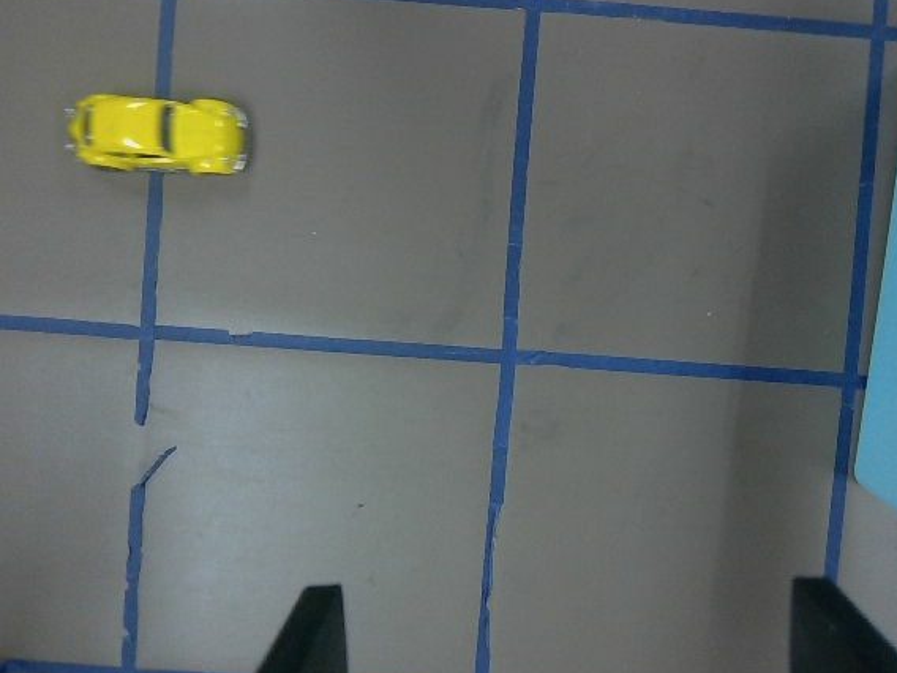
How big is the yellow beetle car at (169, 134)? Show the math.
True span ≈ 11.4 cm
Edge pixels: (69, 130), (246, 138)
Apparent span = √((246 - 69)² + (138 - 130)²) = 177 px
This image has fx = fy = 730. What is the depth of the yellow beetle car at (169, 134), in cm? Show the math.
Depth = focal length · true span / apparent span = 730 · 11.4 / 177 = 47.0 cm
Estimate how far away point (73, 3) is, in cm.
49.1
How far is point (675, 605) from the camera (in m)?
0.516
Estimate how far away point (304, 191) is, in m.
0.499
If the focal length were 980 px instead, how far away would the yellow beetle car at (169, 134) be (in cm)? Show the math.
Depth = focal length · true span / apparent span = 980 · 11.4 / 177 = 63.1 cm
